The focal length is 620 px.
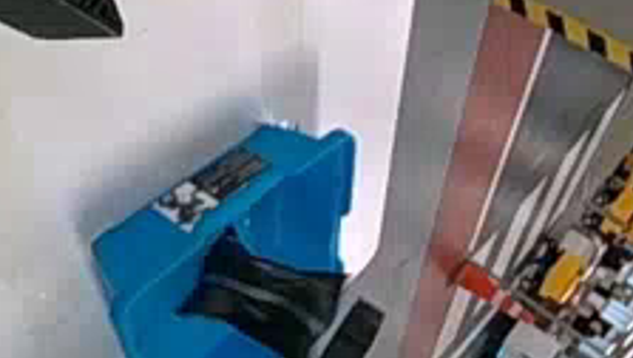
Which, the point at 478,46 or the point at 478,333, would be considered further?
the point at 478,333

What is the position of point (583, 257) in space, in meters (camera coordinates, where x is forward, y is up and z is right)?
(7.720, -1.007, 3.435)

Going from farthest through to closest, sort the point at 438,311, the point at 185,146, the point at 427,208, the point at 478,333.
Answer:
the point at 478,333
the point at 438,311
the point at 427,208
the point at 185,146

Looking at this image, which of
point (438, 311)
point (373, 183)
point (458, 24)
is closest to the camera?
point (373, 183)

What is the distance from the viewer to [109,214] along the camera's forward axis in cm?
44.5

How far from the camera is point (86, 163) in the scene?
40.8cm

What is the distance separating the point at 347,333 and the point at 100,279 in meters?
0.197

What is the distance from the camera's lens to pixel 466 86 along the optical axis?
2.958 metres

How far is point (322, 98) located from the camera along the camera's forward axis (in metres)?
0.581

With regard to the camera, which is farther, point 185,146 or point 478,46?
point 478,46

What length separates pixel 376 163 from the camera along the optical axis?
75.1cm

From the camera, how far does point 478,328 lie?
6586 mm

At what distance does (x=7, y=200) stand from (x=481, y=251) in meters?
4.960

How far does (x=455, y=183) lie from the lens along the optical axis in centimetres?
360.7

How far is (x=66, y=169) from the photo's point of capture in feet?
1.299

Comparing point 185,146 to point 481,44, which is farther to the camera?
point 481,44

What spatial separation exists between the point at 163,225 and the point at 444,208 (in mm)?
3387

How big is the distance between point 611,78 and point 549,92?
1.691 m

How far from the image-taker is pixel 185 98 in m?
0.446

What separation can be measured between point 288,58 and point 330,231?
0.177 metres

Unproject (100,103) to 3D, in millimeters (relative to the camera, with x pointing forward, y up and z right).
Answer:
(391, 47, -134)

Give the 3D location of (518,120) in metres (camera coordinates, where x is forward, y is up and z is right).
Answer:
(3.896, 0.371, 1.289)

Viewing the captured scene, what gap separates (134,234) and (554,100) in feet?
14.193
